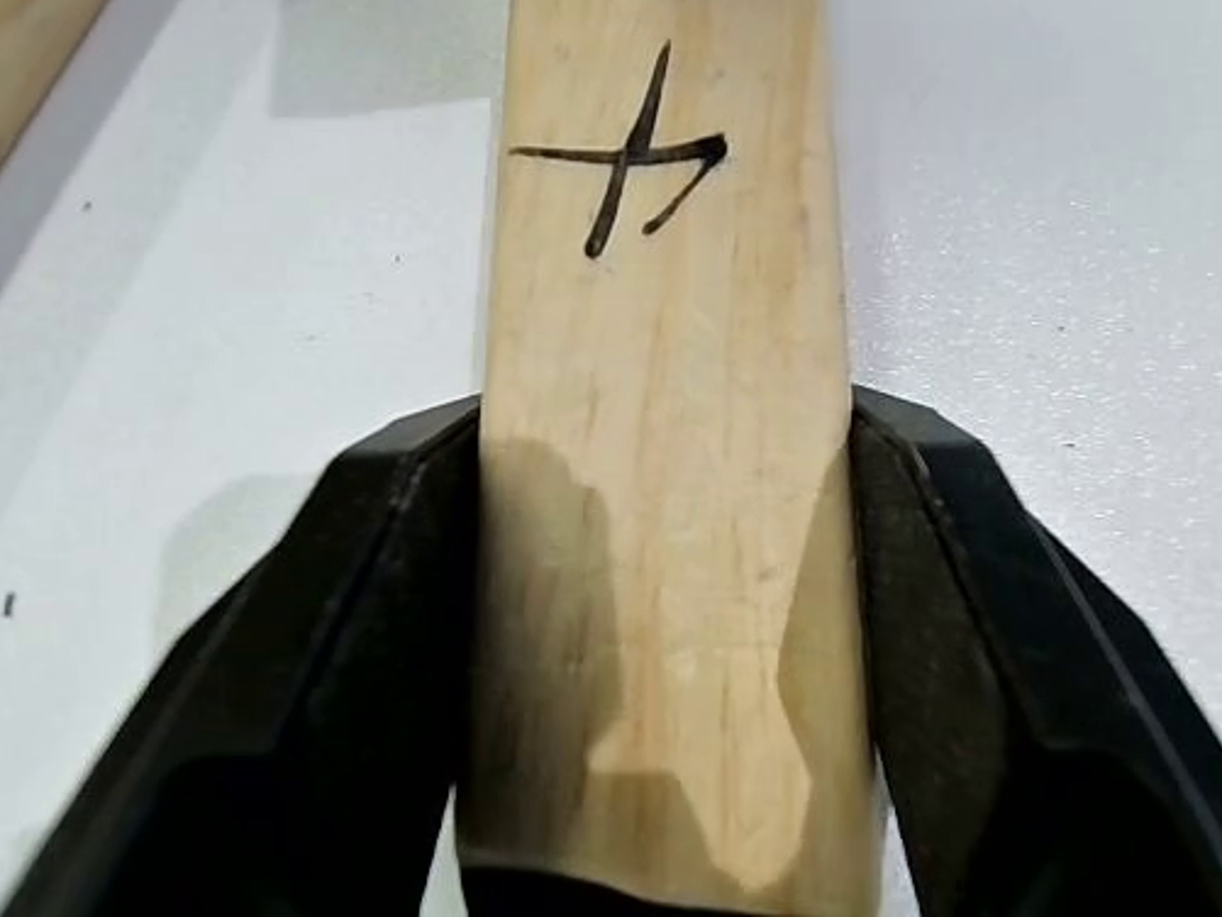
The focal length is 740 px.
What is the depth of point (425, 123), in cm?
12.9
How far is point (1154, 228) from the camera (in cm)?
11.7
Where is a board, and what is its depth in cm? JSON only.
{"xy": [674, 752], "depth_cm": 7.7}
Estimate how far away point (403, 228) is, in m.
0.123
